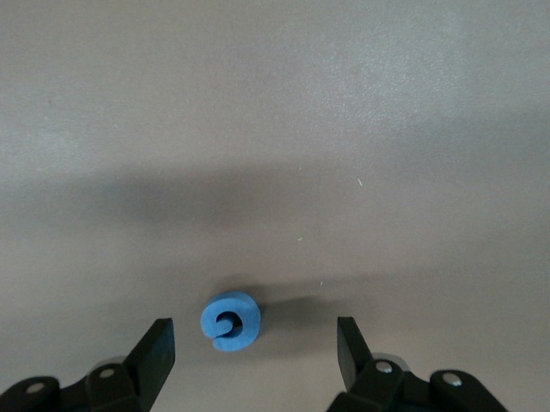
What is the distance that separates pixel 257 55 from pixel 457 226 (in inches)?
5.27

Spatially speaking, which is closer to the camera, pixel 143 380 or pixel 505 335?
pixel 143 380

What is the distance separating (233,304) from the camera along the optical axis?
17.7 centimetres

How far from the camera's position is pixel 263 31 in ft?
0.512

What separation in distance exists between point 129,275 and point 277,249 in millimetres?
83

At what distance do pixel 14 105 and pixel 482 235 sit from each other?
0.819 feet

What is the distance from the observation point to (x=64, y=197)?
0.175 m

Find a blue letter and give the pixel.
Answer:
(231, 322)

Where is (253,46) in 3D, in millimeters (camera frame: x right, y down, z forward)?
(-11, -77, 157)

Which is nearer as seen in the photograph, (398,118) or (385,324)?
(398,118)

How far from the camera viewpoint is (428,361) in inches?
7.48

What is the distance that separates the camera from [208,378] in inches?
7.70

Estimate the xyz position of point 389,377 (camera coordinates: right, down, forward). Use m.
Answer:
(0.035, 0.053, 0.103)

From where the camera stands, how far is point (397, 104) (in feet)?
0.531

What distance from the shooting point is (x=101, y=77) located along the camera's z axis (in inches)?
6.37

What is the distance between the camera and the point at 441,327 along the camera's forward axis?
0.186 metres

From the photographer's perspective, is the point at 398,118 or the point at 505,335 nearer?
the point at 398,118

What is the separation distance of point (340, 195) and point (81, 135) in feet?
0.445
